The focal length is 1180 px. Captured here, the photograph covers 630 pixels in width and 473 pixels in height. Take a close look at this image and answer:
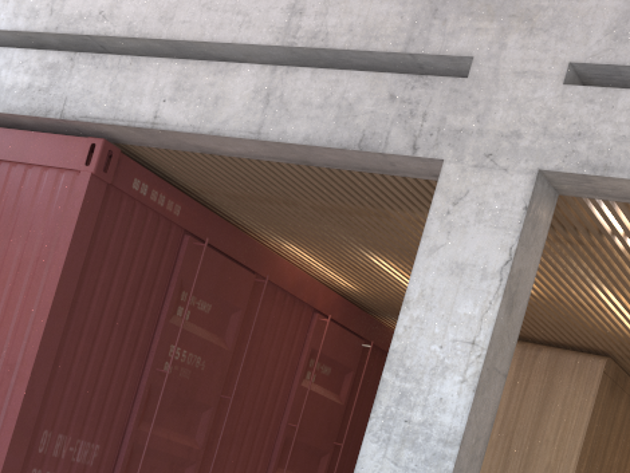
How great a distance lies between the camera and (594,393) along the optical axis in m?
9.42

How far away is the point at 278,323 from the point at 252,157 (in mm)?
2571

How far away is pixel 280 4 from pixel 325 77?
0.60 m

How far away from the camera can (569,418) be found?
945 centimetres

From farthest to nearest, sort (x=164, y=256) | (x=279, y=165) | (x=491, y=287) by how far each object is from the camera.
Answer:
(x=164, y=256), (x=279, y=165), (x=491, y=287)

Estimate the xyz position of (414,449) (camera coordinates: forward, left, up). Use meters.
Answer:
(5.73, -0.49, -1.04)

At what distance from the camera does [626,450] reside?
10410 millimetres

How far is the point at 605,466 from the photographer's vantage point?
32.7 ft

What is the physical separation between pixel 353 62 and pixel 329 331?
12.0 ft

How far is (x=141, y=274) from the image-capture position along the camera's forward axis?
808cm

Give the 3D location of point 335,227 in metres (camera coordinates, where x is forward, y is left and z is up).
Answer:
(8.26, -0.14, 0.06)

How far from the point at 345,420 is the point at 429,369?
192 inches

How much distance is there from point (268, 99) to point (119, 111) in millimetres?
1068

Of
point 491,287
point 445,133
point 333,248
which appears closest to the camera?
point 491,287

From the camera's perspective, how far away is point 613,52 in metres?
5.96

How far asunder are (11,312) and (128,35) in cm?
186

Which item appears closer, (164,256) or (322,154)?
(322,154)

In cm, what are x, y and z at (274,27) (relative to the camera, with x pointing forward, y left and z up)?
(708, 23, 116)

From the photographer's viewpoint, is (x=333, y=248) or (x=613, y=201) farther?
(x=333, y=248)

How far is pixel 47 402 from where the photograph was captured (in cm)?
745

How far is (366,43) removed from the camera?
22.0 feet

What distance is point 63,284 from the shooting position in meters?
7.44

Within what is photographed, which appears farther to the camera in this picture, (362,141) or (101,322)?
(101,322)
